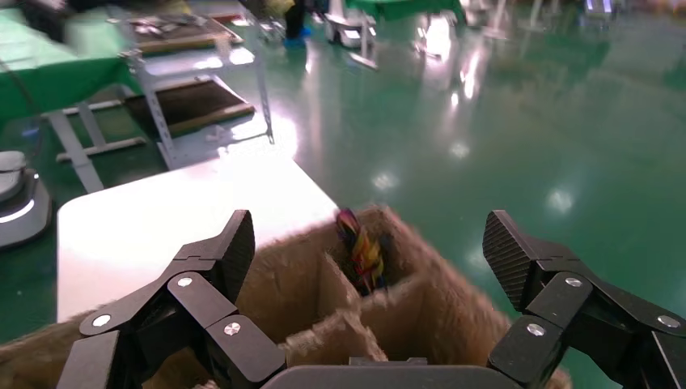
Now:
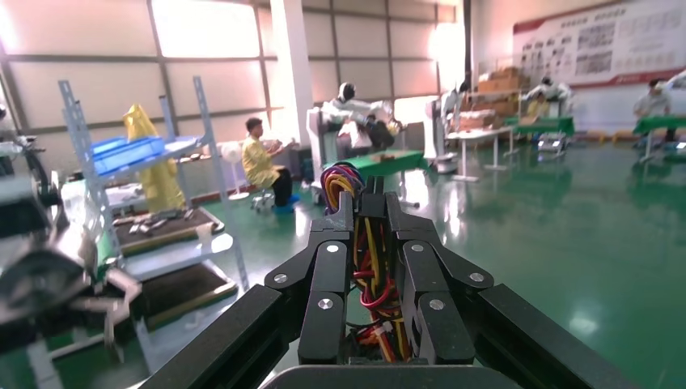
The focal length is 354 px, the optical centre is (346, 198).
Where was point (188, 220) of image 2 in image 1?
[202, 29]
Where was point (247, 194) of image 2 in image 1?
[254, 22]
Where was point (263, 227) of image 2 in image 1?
[271, 59]
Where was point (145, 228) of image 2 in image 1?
[156, 30]
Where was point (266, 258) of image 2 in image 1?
[277, 90]
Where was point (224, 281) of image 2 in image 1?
[241, 101]
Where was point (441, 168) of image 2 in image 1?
[471, 20]
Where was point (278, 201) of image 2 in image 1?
[289, 32]
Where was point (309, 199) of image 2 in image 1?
[322, 36]
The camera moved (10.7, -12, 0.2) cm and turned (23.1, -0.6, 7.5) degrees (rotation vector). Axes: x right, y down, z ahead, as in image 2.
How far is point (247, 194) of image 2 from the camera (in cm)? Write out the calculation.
Match in image 1: (254, 22)
Lens distortion: small
Corrected for the turn = (254, 22) rotated by (-23.1, 0.6, -7.5) degrees = (256, 189)
Shift in x = 256 - 247 = 9 px, too small to triangulate
Depth by eye: about 596.6 cm
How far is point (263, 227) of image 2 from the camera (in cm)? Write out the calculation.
Match in image 1: (271, 59)
Lens distortion: small
Corrected for the turn = (271, 59) rotated by (-23.1, 0.6, -7.5) degrees = (272, 218)
Shift in x = 272 - 263 = 9 px, too small to triangulate
Depth by eye: about 428.1 cm
